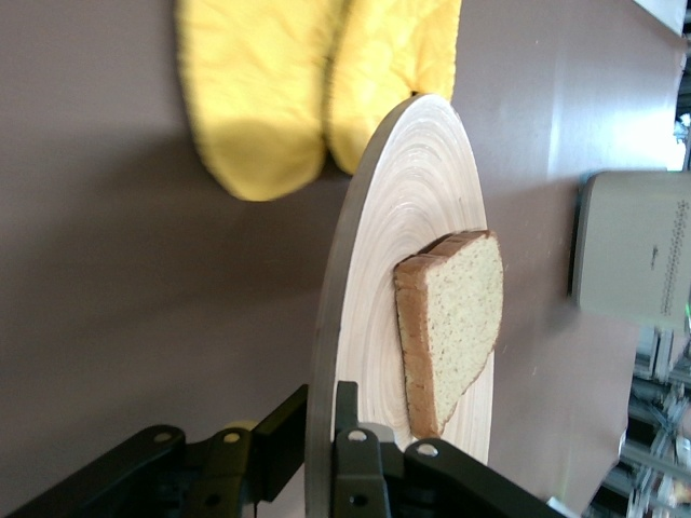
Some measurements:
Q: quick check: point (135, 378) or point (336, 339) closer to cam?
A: I'd say point (336, 339).
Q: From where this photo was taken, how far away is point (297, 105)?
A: The camera is 27.4 centimetres from point (297, 105).
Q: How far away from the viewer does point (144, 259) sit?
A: It's roughly 23.3 centimetres from the lens.
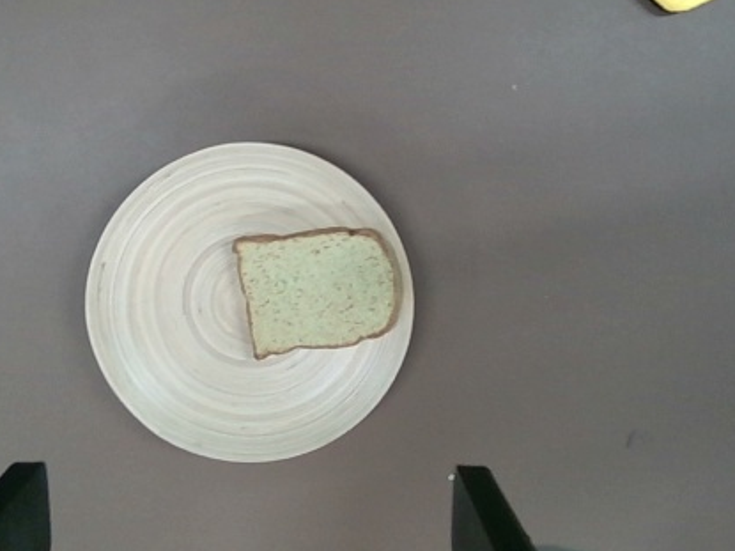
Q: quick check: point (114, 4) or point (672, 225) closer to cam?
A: I'd say point (114, 4).
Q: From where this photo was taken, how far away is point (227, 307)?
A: The camera is 65.8 centimetres from point (227, 307).
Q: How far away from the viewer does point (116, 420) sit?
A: It's roughly 67.0 centimetres from the lens.
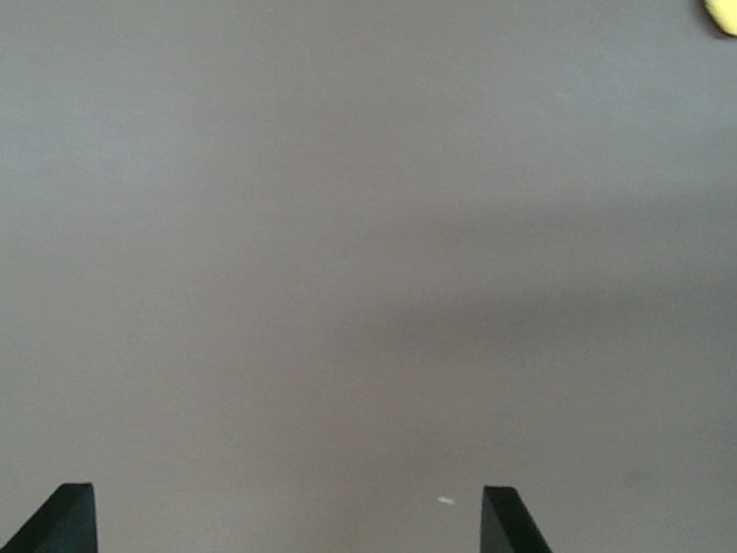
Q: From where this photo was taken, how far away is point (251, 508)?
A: The camera is 61.2 centimetres from point (251, 508).
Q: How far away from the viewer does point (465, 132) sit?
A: It's roughly 58.6 centimetres from the lens.
